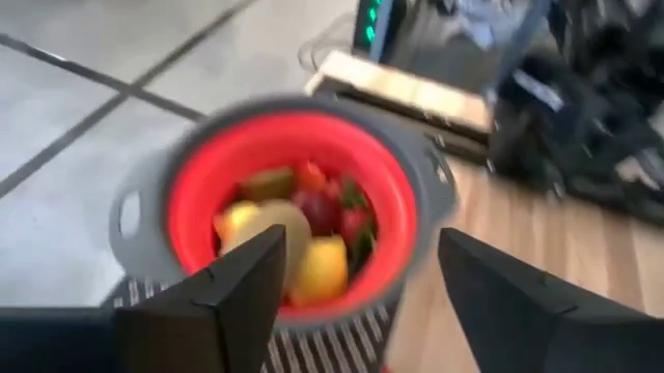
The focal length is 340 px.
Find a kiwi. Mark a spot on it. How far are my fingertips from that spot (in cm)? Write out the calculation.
Where the fingertips would meet: pixel (365, 247), depth ≈ 11.0 cm
Kiwi: pixel (271, 184), depth ≈ 28.9 cm
Forward = object depth - fingertip depth = 28.9 - 11.0 = 17.9 cm
Right of the fingertips ≈ -6.4 cm
Down from the fingertips ≈ -2.3 cm
Total distance = √(forward² + right² + down²) = √(17.9² + (-6.4)² + (-2.3)²) = 19.1 cm
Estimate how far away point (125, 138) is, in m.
1.583
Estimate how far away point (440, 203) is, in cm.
24.5
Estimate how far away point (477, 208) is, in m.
0.519
